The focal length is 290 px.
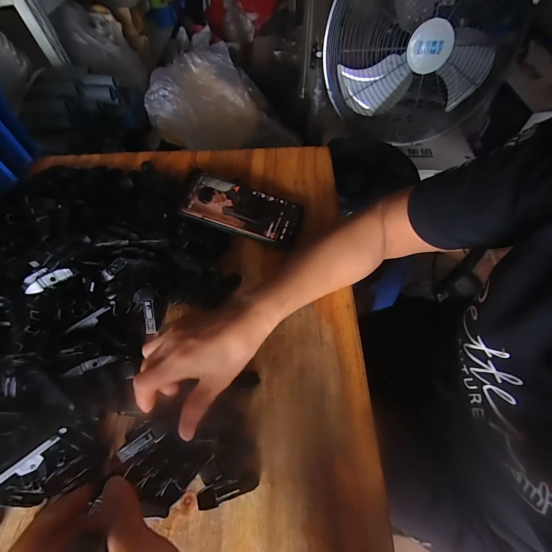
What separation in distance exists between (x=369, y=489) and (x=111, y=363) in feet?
0.911

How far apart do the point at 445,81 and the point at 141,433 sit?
90.6cm

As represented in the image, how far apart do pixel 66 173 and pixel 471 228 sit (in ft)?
1.868

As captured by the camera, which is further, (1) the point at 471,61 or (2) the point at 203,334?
(1) the point at 471,61

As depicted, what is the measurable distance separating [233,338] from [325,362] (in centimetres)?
11.0

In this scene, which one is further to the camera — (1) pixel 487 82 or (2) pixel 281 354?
(1) pixel 487 82

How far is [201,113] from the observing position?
2.674 ft

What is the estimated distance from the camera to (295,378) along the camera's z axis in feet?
0.995

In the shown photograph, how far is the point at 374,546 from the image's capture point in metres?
0.236

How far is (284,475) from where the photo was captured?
0.867ft

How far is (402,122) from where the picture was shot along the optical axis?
0.888 m

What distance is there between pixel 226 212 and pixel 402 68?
63.1 centimetres

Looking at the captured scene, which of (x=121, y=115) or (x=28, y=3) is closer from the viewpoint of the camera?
(x=28, y=3)

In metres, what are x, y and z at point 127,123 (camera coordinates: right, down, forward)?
(-0.552, -0.569, 1.079)

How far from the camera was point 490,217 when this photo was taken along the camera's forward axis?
23.7cm

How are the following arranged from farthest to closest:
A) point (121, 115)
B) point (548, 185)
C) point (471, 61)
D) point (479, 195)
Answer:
point (121, 115) > point (471, 61) > point (479, 195) > point (548, 185)

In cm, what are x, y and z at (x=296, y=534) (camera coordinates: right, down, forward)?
(1.7, 21.6, 24.2)

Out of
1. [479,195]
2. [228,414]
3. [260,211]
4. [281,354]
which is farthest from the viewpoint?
[260,211]

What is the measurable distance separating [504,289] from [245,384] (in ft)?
0.797

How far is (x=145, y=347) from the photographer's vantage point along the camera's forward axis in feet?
0.918

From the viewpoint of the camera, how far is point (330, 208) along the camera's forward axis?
0.415 meters

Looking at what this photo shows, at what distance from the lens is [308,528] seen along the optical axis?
0.800 ft

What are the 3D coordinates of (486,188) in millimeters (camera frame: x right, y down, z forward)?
(171, -71, 235)
